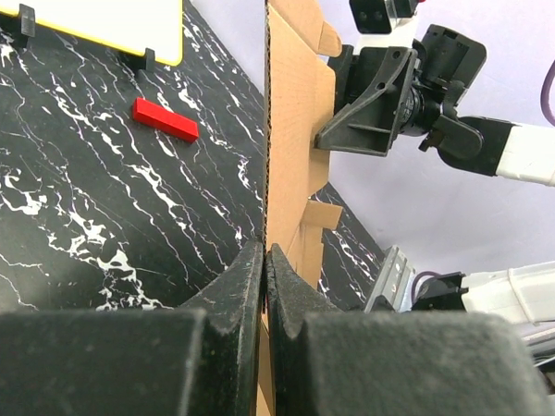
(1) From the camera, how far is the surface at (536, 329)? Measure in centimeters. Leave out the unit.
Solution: 70.5
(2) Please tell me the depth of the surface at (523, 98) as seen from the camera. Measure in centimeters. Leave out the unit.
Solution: 60.0
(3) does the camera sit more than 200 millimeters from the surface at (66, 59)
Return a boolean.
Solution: true
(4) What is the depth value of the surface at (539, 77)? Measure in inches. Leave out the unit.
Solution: 22.9
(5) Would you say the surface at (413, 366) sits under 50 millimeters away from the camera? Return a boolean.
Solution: true
